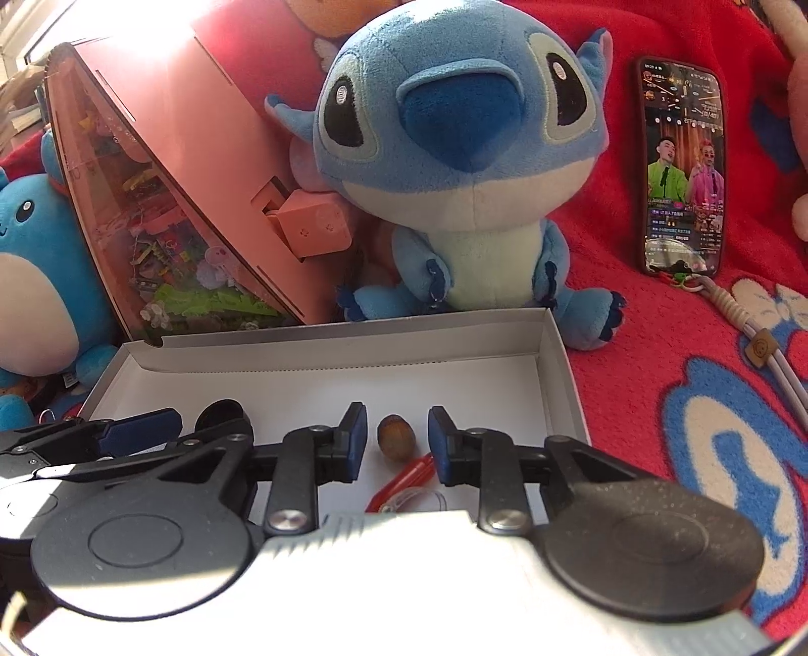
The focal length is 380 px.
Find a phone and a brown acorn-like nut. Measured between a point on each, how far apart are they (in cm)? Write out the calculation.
Phone: pixel (680, 96), depth ~ 17.1 cm
Brown acorn-like nut: pixel (397, 438), depth ~ 16.3 cm
Difference in the image plane ~ 28.7 cm
Depth difference = 17.1 - 16.3 = 0.8 cm
Total distance = sqrt(difference in the image plane**2 + depth difference**2) = sqrt(28.7**2 + 0.8**2) = 28.7 cm
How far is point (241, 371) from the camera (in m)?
0.226
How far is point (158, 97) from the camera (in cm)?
14.1
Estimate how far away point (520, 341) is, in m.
0.188
